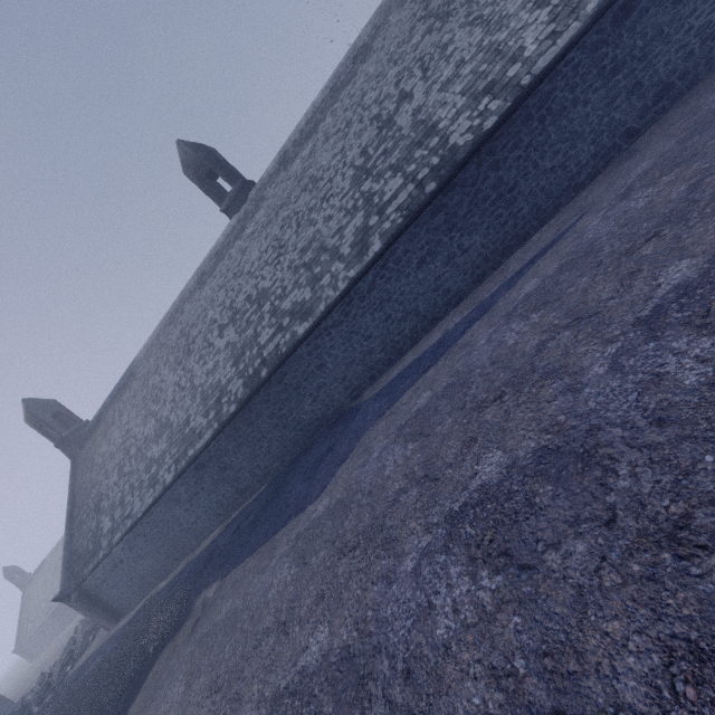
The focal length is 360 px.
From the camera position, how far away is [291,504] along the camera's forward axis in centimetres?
995

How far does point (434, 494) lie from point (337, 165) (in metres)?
12.1

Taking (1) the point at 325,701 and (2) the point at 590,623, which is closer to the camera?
(2) the point at 590,623

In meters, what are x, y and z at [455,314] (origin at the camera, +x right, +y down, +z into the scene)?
(2.88, -1.27, 10.54)

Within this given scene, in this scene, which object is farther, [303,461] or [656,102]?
[303,461]

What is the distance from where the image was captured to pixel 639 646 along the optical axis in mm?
2275

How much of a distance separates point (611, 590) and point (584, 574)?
0.73 feet

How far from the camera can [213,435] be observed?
13.7 metres

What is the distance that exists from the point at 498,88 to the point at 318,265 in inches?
273

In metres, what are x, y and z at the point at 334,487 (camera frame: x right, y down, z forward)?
(-0.53, 3.02, 8.29)

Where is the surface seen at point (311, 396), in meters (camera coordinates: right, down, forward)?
(-1.65, 1.37, 12.73)

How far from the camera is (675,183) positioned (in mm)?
5984

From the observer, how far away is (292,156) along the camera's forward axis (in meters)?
15.6

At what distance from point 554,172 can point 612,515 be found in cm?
945

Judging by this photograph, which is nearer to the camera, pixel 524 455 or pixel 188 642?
pixel 524 455

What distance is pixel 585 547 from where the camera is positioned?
2959mm

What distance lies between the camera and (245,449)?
14.0 metres

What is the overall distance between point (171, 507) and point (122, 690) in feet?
21.9

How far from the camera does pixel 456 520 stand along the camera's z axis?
4.39 metres

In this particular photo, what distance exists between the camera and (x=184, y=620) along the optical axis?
10.0m

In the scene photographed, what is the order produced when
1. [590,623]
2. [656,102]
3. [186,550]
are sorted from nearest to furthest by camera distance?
[590,623] < [656,102] < [186,550]

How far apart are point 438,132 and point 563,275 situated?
241 inches

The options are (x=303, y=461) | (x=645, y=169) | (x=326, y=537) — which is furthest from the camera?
(x=303, y=461)
